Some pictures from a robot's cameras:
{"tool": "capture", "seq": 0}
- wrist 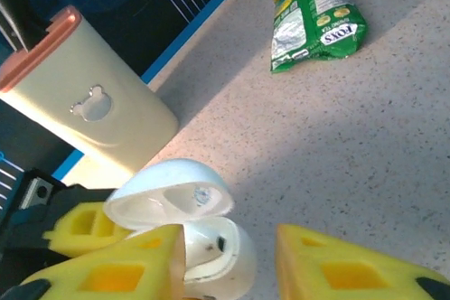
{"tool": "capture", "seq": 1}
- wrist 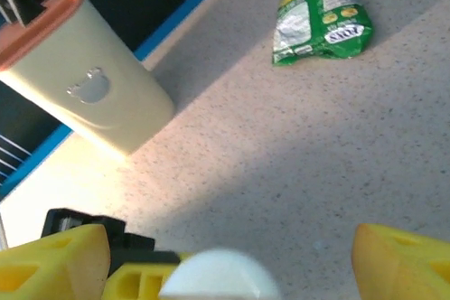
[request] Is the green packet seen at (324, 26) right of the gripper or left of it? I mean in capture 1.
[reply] right
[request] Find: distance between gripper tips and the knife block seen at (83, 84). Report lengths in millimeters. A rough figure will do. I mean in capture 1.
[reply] 369 mm
